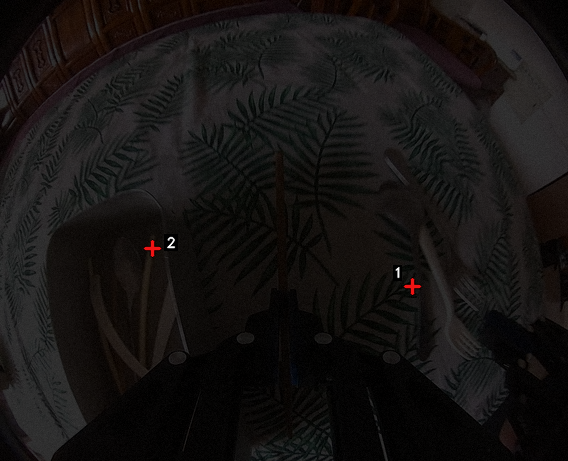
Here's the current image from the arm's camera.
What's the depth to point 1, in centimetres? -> roughly 15.5 centimetres
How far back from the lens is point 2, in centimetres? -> roughly 14.5 centimetres
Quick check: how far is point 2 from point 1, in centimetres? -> roughly 20.8 centimetres
